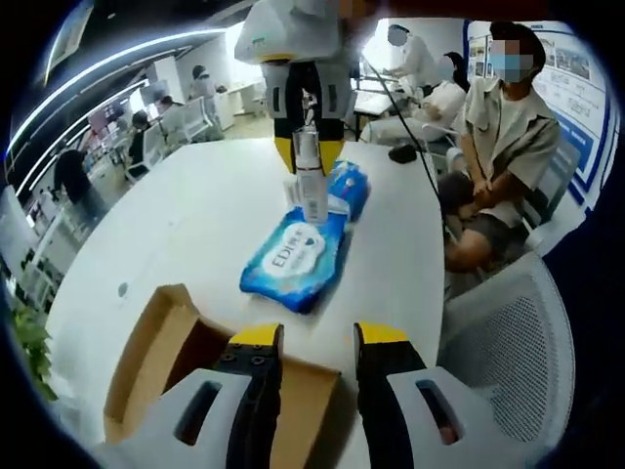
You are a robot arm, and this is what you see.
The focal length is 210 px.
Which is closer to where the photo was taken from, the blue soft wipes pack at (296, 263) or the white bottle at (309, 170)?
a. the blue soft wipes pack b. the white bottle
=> b
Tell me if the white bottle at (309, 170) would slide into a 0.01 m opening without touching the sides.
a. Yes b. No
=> b
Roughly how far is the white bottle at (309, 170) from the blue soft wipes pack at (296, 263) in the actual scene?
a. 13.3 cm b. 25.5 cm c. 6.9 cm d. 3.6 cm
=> a
